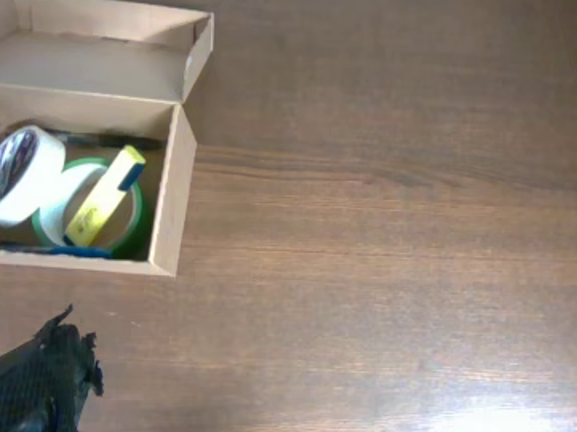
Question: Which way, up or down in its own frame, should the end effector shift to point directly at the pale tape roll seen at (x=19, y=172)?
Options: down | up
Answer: down

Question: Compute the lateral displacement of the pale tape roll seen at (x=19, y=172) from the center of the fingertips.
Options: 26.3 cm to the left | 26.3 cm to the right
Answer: 26.3 cm to the left

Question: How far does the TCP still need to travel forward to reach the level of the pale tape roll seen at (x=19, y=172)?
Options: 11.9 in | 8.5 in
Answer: 11.9 in

